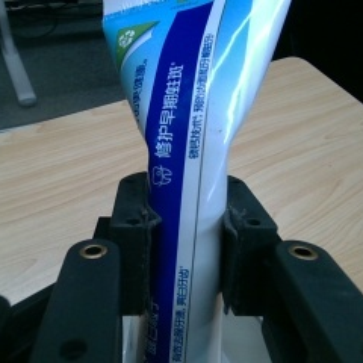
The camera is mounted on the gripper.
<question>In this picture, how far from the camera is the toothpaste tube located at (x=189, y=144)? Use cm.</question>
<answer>approx. 8.0 cm</answer>
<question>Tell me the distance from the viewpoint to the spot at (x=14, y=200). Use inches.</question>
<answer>approx. 12.6 in</answer>
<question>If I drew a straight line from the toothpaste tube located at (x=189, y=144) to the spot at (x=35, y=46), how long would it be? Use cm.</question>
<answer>approx. 169.2 cm</answer>
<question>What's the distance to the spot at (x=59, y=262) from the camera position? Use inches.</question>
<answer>approx. 11.5 in</answer>
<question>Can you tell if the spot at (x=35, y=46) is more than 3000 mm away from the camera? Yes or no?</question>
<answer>no</answer>
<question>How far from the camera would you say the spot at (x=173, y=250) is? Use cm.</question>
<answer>approx. 8.2 cm</answer>
